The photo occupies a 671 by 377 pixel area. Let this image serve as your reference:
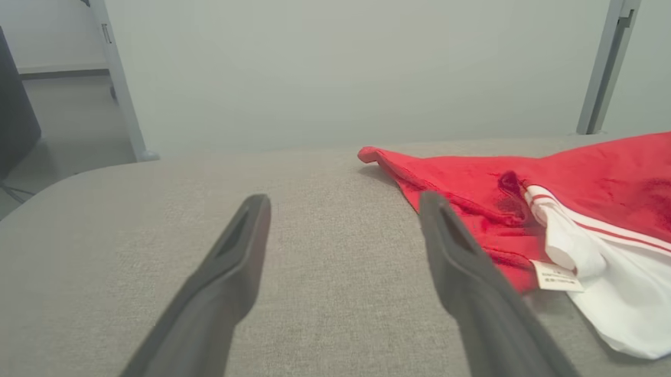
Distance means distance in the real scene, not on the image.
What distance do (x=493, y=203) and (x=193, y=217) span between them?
27.0 cm

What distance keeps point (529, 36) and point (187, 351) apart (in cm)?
81.3

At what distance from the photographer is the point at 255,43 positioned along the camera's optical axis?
0.69 meters

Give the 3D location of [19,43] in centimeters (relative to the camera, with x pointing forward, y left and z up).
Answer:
(222.9, 191.4, 87.0)

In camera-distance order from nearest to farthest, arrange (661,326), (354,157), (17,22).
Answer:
(661,326) < (354,157) < (17,22)

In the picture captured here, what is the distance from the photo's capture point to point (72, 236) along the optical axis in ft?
1.16

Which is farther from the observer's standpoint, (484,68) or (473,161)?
(484,68)

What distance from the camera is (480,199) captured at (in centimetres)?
33.8

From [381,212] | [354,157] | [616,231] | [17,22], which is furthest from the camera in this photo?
[17,22]

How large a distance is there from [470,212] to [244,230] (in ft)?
0.91

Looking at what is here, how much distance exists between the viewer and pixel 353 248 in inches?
12.14

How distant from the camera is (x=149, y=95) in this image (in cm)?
74.9

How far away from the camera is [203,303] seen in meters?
0.07

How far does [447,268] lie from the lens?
0.263ft

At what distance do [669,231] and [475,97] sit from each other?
1.770 feet

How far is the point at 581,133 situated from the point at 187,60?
84.0 cm

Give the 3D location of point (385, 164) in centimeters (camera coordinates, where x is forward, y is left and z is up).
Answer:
(39.8, -5.1, 2.5)

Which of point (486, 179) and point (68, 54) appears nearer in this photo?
point (486, 179)

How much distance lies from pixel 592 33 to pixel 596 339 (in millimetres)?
701

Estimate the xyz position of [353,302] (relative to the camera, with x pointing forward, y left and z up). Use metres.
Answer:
(0.264, -0.012, -0.076)

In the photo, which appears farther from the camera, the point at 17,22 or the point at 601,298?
the point at 17,22

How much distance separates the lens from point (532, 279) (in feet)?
0.85

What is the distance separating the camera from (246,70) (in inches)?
28.28
